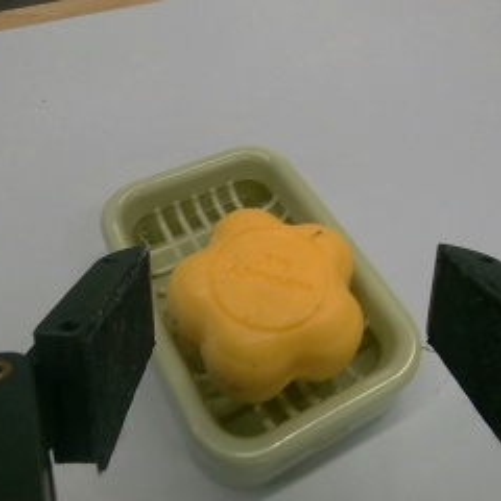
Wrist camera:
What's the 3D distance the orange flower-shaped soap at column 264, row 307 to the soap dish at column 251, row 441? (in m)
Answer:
0.040
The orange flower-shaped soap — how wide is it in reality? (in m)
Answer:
0.060
